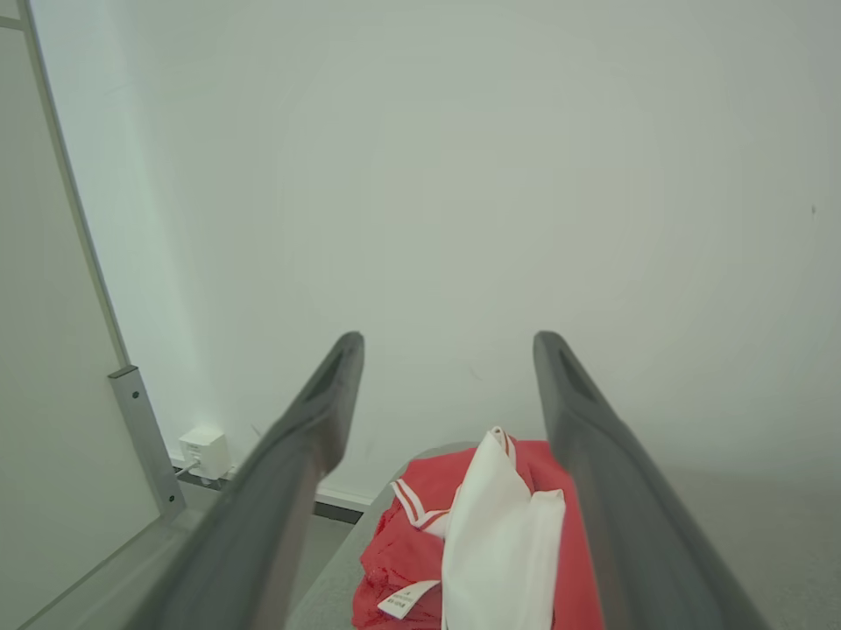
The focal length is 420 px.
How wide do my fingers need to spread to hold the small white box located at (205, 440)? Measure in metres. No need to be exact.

0.09 m

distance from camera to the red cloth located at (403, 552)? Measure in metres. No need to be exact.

0.30 m

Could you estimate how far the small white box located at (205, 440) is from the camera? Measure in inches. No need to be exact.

36 in

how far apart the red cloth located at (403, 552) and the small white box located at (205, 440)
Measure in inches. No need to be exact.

31 in

